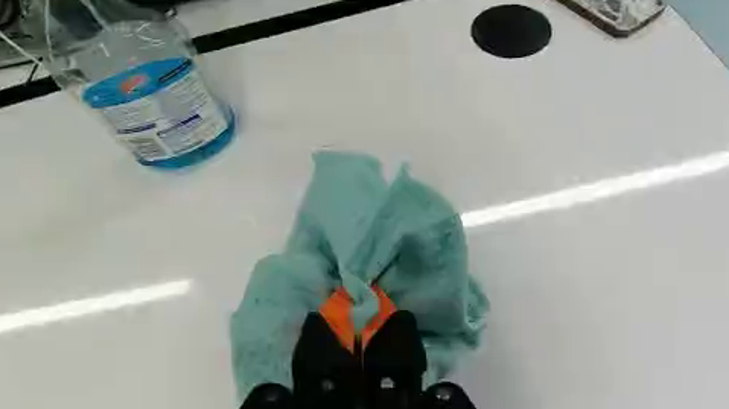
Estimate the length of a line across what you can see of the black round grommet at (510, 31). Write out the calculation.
True size ≈ 9.1 cm
Edges: (471, 31), (551, 31)
Size in the image = 551 − 471 = 80 px
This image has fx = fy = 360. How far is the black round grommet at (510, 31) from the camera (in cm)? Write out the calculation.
Depth = focal length × true size / size in the image = 360 × 9.1 / 80 = 41.0 cm
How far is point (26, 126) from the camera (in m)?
0.435
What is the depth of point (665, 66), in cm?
38.4
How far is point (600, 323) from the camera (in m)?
0.286
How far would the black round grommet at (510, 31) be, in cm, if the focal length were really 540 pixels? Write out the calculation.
Depth = focal length × true size / size in the image = 540 × 9.1 / 80 = 61.4 cm
